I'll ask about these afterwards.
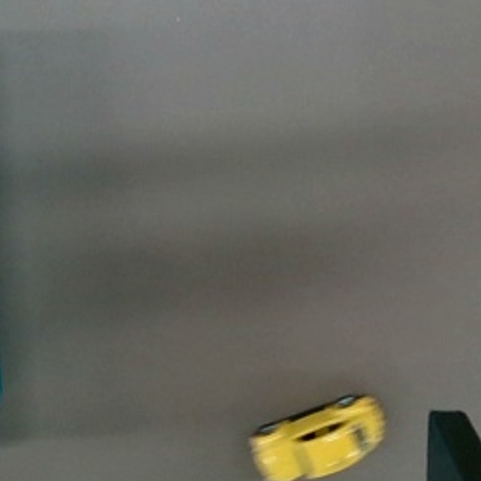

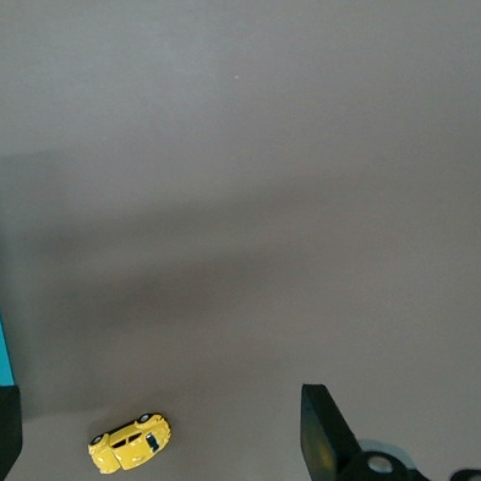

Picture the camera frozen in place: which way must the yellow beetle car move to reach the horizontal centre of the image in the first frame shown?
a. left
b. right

a

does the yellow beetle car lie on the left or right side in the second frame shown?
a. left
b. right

a

